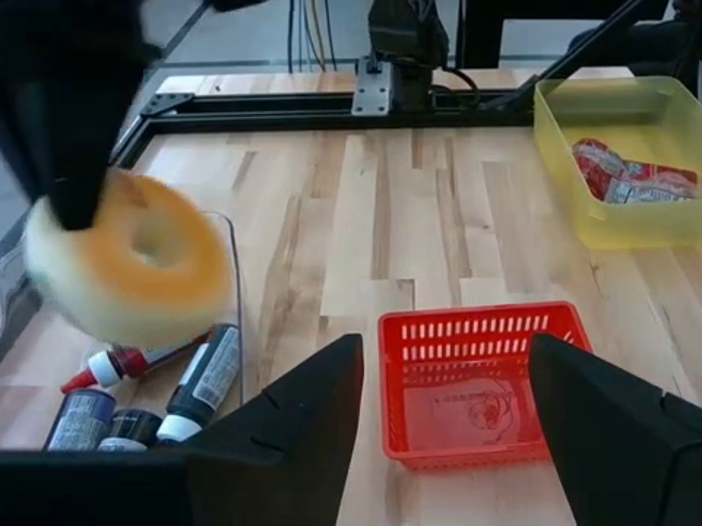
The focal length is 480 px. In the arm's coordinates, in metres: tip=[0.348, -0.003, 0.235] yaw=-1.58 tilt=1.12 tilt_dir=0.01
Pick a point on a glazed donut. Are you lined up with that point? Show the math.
Glazed donut: pixel (132, 275)
Where the gripper would land, going straight down: below the image
Offset right in the image ≈ -0.119 m
Offset up in the image ≈ 0.063 m
Image right, in the arm's axes = (cos(yaw), sin(yaw)) = (cos(-1.58), sin(-1.58)) = (-0.009, -1.000)
Image up, in the arm's axes = (-sin(yaw), cos(yaw)) = (1.000, -0.009)
Move = offset right × image right + offset up × image up = -0.119 × (-0.009, -1.000) + 0.063 × (1.000, -0.009) = (0.064, 0.118) m
New position = tip + move = (0.348, -0.003) + (0.064, 0.118) = (0.412, 0.115) m
Distance to move = √(0.064² + 0.118²) = 0.134 m
Lined up (within 0.02 m)? 0.134 ≥ 0.02, so no
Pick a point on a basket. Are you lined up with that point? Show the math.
Basket: pixel (461, 422)
Where the gripper would land, going straight down: below the image
Offset right in the image ≈ 0.025 m
Offset up in the image ≈ 0.102 m
Image right, in the arm's axes = (cos(yaw), sin(yaw)) = (cos(-1.58), sin(-1.58)) = (-0.009, -1.000)
Image up, in the arm's axes = (-sin(yaw), cos(yaw)) = (1.000, -0.009)
Move = offset right × image right + offset up × image up = 0.025 × (-0.009, -1.000) + 0.102 × (1.000, -0.009) = (0.102, -0.026) m
New position = tip + move = (0.348, -0.003) + (0.102, -0.026) = (0.450, -0.029) m
Distance to move = √(0.102² + (-0.026)²) = 0.105 m
Lined up (within 0.02 m)? 0.105 ≥ 0.02, so no
